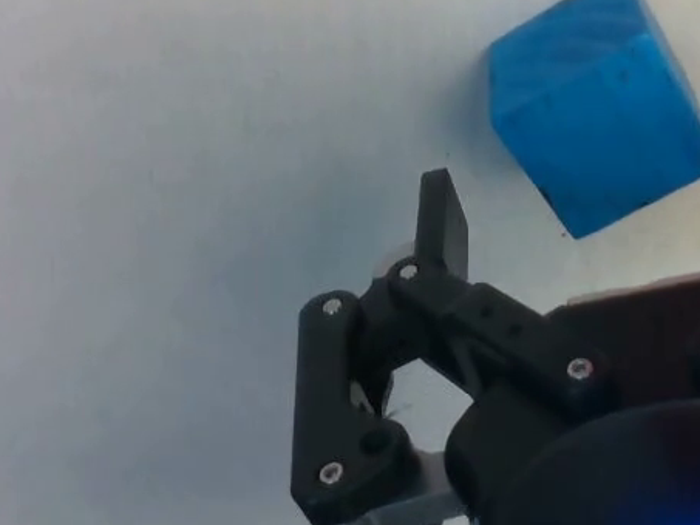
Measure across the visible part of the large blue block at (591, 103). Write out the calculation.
Actual size ~ 6.6 cm
Edge pixels: (542, 14), (646, 204)
Size in pixels = sqrt((646 - 542)**2 + (204 - 14)**2) = 217 px
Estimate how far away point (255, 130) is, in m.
0.32
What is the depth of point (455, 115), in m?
0.31
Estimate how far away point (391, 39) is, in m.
0.30
